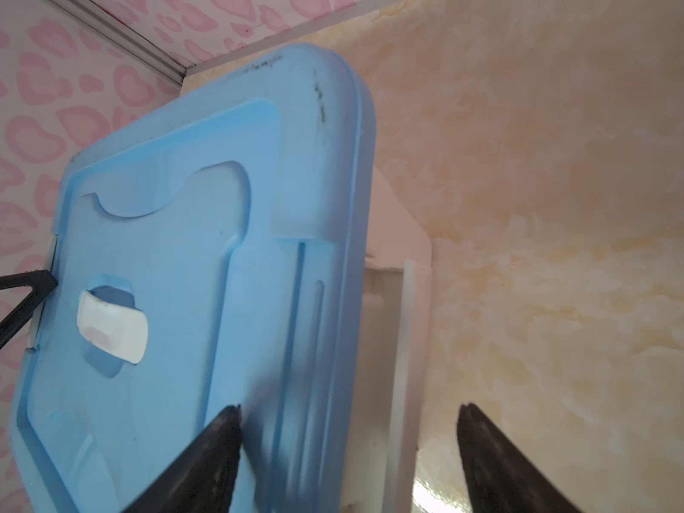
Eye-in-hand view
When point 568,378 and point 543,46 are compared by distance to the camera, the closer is point 568,378.
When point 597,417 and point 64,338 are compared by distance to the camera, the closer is point 597,417.
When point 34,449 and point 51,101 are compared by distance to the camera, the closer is point 34,449.
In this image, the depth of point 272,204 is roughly 9.9 cm.
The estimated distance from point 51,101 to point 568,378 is 80.8 cm.
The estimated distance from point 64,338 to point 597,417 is 36.9 cm.
